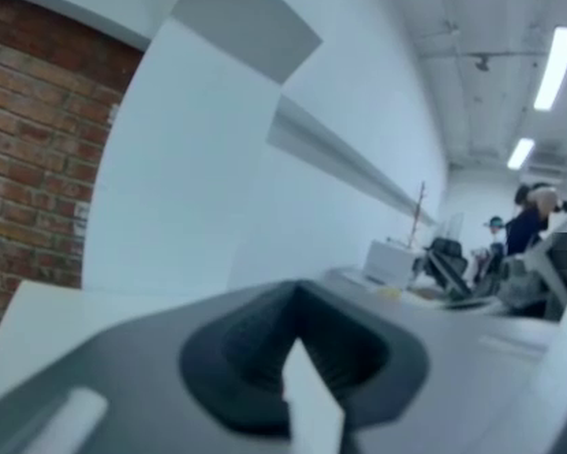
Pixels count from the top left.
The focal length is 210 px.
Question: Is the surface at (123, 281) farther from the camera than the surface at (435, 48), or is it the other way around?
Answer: the surface at (435, 48)

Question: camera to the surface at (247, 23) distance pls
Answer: 369 mm

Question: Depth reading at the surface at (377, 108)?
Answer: 1076 mm

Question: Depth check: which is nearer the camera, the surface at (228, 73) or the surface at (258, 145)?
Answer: the surface at (228, 73)

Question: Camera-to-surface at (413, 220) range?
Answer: 2737 mm

